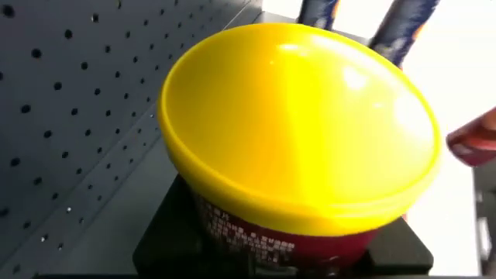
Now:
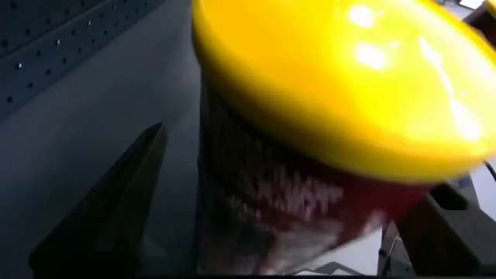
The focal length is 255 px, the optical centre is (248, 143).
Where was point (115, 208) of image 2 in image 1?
on the gripper
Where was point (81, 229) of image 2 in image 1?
on the gripper
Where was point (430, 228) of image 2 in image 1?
on the gripper
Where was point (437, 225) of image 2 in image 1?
on the gripper
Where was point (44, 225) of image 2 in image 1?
out of view
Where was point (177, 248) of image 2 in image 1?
out of view
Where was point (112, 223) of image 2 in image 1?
on the gripper
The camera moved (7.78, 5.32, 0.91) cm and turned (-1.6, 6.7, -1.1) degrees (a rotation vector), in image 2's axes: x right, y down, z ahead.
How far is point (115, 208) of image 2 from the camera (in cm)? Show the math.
Same point in image 1: it moves with the camera, so can't triangulate
Depth by eye ≈ 7.4 cm
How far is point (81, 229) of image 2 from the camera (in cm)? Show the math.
Same point in image 1: it moves with the camera, so can't triangulate
Depth by eye ≈ 6.9 cm
